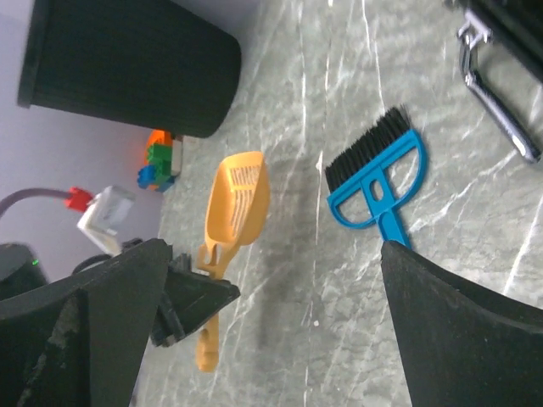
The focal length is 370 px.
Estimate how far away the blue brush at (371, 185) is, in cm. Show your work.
Real size ~ 10.3 cm
Edge pixels: (363, 227), (388, 111)
Size in the image = sqrt((388 - 363)**2 + (227 - 111)**2) = 119 px
Distance = focal length * real size / size in the image = 370 * 10.3 / 119 = 32.0 cm
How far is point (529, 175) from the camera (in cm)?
22.8
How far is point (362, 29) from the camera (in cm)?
37.3
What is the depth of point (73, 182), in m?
0.728
